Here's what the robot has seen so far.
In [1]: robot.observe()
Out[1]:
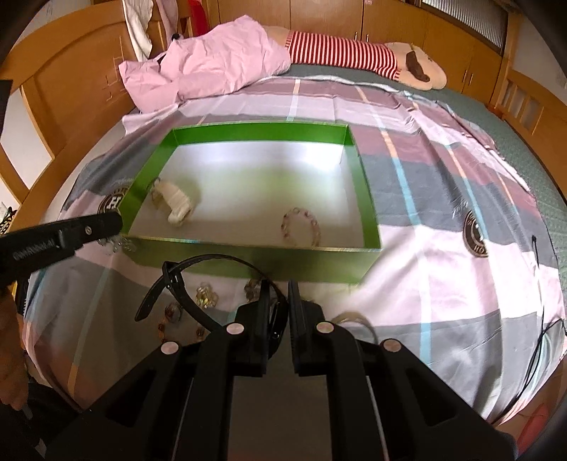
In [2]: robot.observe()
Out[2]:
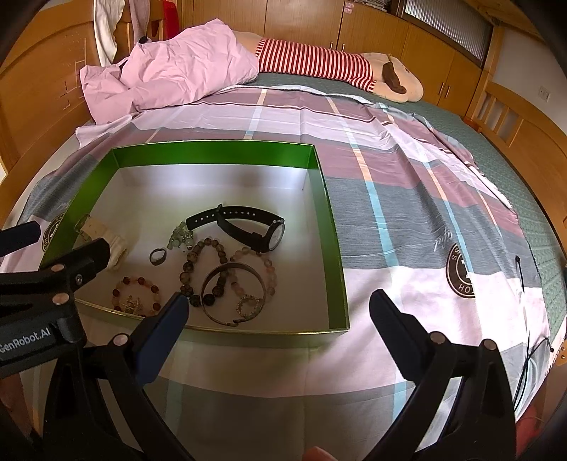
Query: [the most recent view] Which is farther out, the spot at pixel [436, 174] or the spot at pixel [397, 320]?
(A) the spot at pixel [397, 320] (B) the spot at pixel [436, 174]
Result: (B)
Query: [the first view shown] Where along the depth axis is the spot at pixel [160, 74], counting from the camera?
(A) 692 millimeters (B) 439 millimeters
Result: (B)
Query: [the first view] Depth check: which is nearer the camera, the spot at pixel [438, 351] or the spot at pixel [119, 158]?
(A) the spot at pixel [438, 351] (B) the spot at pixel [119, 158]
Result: (A)
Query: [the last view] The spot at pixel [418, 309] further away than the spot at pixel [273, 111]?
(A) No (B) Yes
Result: (A)
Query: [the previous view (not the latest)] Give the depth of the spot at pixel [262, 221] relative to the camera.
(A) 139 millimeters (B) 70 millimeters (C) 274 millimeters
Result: (C)
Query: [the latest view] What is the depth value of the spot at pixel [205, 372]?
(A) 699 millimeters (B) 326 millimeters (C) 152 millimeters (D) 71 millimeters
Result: (C)
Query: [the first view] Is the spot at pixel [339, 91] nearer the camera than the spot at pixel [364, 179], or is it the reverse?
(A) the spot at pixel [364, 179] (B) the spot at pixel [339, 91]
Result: (A)
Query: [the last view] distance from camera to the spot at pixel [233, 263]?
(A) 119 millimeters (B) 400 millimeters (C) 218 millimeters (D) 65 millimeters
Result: (C)
